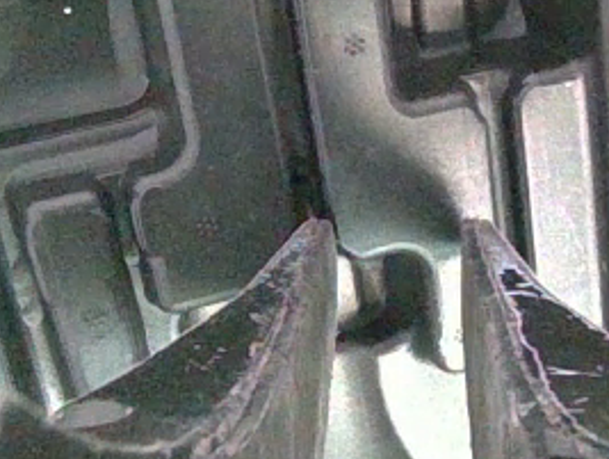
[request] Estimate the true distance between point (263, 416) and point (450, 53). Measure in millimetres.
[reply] 98
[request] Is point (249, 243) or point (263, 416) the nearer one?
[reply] point (263, 416)
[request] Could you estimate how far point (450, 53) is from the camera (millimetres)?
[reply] 160
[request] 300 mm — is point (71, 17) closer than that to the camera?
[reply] Yes.
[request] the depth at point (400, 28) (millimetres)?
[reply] 158
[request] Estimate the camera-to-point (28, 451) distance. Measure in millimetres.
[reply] 42
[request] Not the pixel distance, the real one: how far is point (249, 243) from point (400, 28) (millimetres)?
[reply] 48
